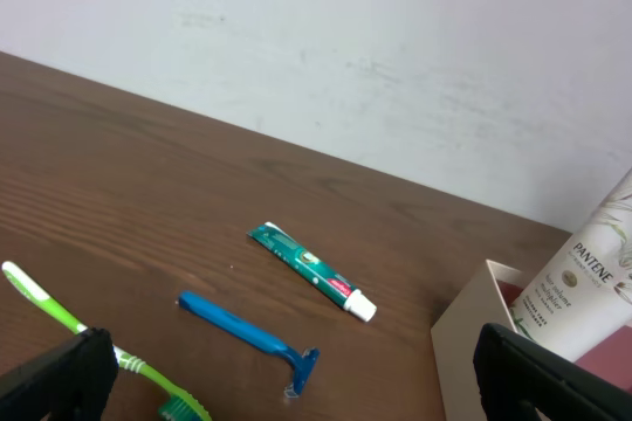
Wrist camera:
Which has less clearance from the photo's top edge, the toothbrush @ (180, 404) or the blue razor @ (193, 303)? the blue razor
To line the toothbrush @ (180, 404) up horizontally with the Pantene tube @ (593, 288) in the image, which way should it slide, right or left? right
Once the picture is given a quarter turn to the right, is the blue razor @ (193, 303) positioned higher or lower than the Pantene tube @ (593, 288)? higher
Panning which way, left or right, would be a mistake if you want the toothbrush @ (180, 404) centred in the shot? right
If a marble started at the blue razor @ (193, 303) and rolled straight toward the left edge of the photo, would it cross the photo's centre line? no
